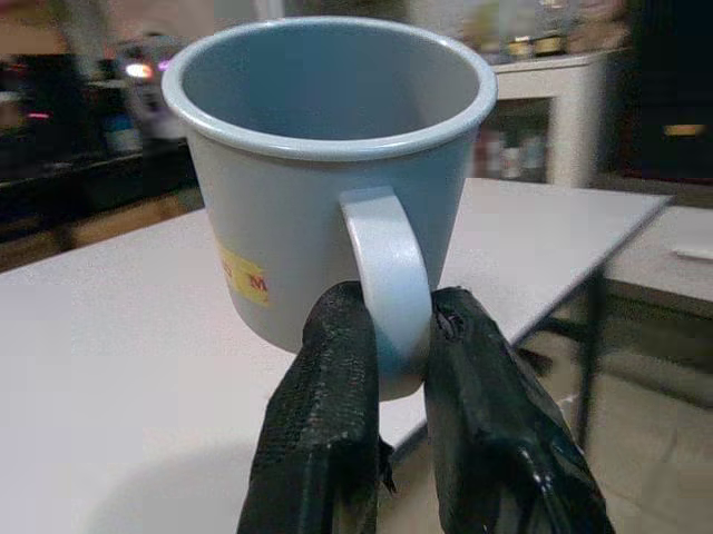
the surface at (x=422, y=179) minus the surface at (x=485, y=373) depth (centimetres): 3.3
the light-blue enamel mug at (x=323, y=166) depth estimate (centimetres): 8.7
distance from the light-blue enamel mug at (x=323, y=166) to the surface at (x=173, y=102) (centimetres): 3.8
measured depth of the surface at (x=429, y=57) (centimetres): 12.8
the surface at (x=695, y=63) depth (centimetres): 87.5
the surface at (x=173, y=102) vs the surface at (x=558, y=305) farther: surface at (x=558, y=305)
